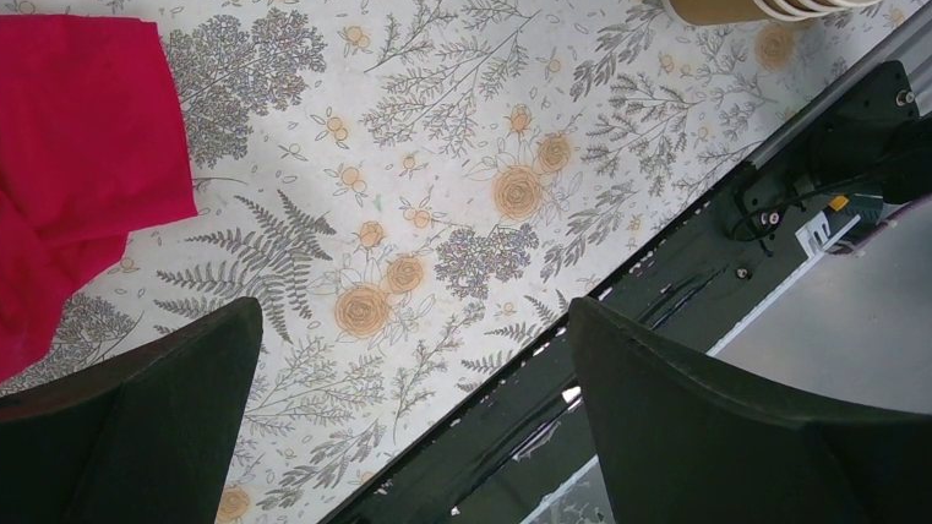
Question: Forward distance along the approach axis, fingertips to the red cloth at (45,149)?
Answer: about 15.2 centimeters

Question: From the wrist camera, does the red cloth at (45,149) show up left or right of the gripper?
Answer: left

